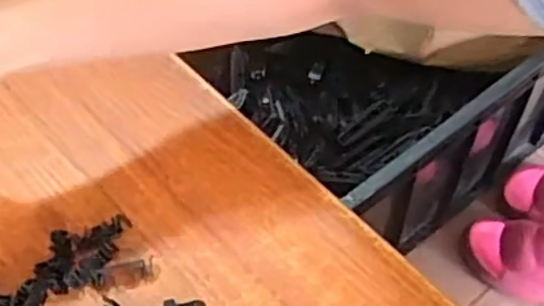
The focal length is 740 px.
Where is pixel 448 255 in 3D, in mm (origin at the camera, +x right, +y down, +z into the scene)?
(243, 141, 1033)

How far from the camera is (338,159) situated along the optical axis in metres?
0.852

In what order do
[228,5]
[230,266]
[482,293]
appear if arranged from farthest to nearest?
[482,293] → [230,266] → [228,5]

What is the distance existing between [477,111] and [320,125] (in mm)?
194

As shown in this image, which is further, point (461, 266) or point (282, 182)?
point (461, 266)

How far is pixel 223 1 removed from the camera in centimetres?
36.4

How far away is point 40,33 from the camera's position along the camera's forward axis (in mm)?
343

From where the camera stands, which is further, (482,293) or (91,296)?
(482,293)

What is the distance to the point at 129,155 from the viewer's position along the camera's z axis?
17.48 inches

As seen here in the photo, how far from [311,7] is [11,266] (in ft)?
0.703

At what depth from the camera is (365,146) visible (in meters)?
0.850

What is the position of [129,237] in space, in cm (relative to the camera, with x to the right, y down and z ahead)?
(-7.9, 4.7, 41.2)

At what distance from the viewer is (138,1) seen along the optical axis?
354mm

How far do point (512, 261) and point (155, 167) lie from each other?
0.710m

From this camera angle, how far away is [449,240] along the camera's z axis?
1.046 m

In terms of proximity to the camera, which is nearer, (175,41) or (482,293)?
(175,41)

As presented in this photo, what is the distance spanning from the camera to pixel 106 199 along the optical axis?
0.425 m

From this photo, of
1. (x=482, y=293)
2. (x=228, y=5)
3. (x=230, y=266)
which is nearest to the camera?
(x=228, y=5)

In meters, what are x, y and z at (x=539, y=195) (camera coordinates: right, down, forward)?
(0.375, 0.059, 1.045)

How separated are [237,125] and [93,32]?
0.121m

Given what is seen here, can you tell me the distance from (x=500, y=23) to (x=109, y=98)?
24.6 centimetres

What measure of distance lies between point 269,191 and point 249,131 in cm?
4.2

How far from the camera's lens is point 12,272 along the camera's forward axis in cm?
40.4
